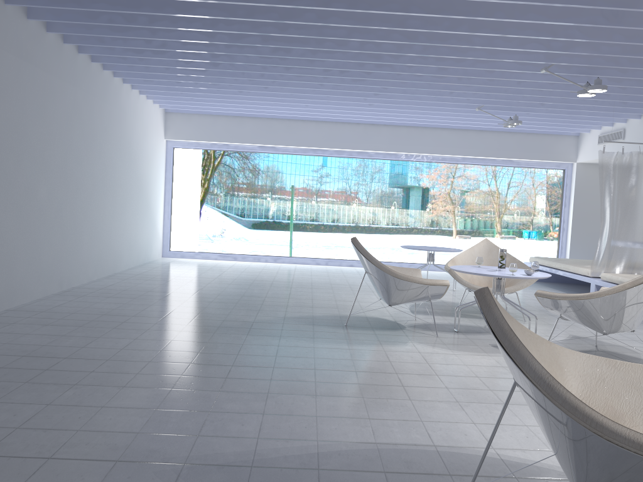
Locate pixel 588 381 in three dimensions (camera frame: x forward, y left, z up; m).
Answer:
(2.01, -0.96, -0.51)

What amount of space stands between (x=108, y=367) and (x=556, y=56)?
465 cm

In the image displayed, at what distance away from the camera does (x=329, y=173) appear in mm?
11198

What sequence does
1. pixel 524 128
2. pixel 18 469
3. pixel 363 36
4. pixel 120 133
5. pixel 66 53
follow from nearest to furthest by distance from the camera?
pixel 18 469 → pixel 363 36 → pixel 66 53 → pixel 120 133 → pixel 524 128

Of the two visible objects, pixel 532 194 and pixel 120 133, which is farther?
pixel 532 194

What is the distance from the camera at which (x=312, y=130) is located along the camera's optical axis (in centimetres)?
938

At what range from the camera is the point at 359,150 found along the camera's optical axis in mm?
9510

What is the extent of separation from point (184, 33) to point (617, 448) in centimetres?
490

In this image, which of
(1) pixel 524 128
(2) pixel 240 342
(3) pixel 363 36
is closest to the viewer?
(2) pixel 240 342

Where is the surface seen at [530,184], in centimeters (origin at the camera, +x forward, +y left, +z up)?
(1130, -425, 114)

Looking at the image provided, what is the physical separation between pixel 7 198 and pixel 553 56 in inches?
196

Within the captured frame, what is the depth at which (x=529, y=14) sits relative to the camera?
13.6 ft

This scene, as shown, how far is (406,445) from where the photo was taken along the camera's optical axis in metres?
2.35

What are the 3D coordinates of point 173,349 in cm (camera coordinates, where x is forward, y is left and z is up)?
(368, 98, -72)

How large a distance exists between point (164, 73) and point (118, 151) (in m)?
1.28

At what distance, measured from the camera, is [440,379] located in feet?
10.9

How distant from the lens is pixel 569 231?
962cm

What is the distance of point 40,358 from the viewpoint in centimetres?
332

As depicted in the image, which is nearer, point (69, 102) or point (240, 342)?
point (240, 342)

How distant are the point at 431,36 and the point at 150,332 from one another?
3.38 m

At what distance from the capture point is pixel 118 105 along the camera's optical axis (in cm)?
707

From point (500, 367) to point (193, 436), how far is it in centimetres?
218

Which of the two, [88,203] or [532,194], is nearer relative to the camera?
[88,203]
